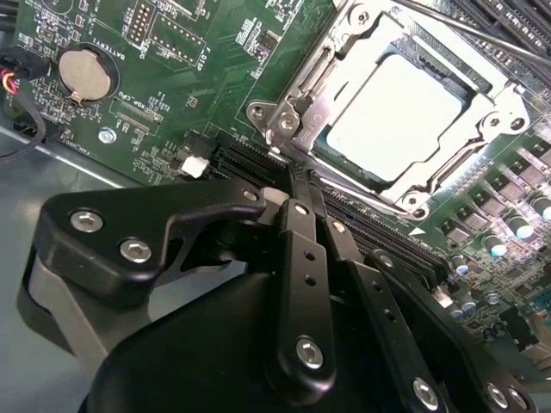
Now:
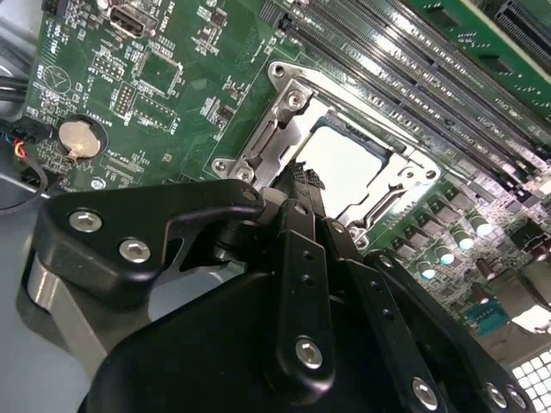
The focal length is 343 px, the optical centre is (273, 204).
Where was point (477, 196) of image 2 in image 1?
out of view
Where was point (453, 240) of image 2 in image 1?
[532, 209]
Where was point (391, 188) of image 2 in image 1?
[467, 141]
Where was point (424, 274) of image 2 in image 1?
[494, 250]
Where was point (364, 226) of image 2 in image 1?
[427, 190]
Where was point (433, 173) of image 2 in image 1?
[521, 122]
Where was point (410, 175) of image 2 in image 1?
[494, 122]
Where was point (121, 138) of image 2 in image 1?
[136, 76]
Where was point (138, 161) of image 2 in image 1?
[156, 106]
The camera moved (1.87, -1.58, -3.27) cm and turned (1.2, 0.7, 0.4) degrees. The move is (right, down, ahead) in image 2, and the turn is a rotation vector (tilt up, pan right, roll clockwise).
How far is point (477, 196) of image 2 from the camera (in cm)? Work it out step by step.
Same point in image 1: out of view, so can't triangulate
Estimated depth: about 18.3 cm
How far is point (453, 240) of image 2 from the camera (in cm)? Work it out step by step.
Same point in image 1: (532, 209)
Lens distortion: small
Corrected for the turn = (532, 209) rotated by (-1.2, -0.7, -0.4) degrees = (526, 214)
Disparity in x = 526 - 453 = 73 px
Pixels from centre = 526 - 273 = 253 px
Depth = (focal length * move right - pixels from centre * move ahead) / disparity = (343 * 1.87 - 253 * (-3.27)) / 73 = (641.41 - (-827.31)) / 73 = 1468.72 / 73 = 20.1 cm
